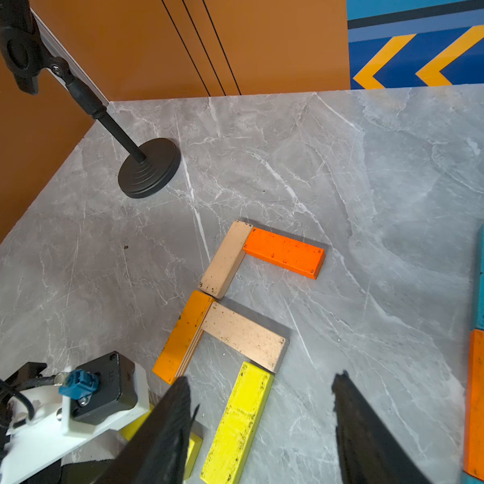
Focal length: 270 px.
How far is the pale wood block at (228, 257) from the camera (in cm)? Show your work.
Real size ~ 8.8 cm
Opposite edges: (209, 294), (247, 223)
Size in the image = sqrt((247 - 209)**2 + (294 - 223)**2) = 81 px
Depth = focal length * real size / size in the image = 270 * 8.8 / 81 = 29.3 cm
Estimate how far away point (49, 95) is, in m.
0.584
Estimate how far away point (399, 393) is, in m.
0.217
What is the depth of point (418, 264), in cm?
25.7
